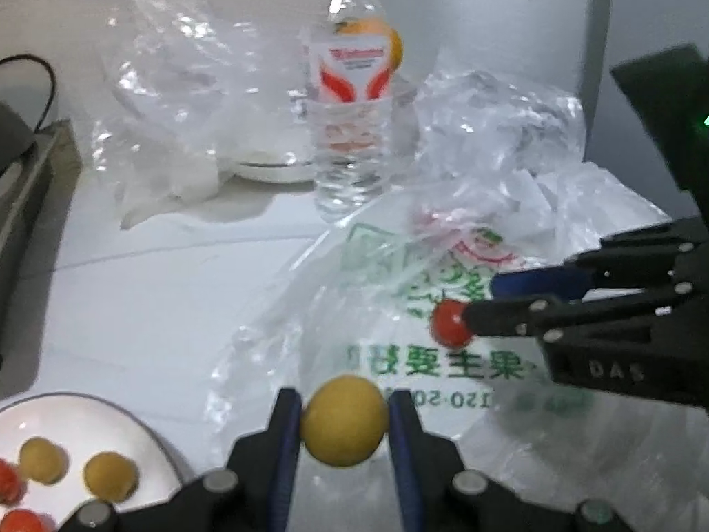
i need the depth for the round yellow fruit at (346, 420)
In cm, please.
approximately 10.8 centimetres
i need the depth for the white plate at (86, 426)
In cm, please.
approximately 18.6 centimetres
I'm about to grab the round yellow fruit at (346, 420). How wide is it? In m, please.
approximately 0.022 metres
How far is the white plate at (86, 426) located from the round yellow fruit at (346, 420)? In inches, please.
approximately 6.3 inches
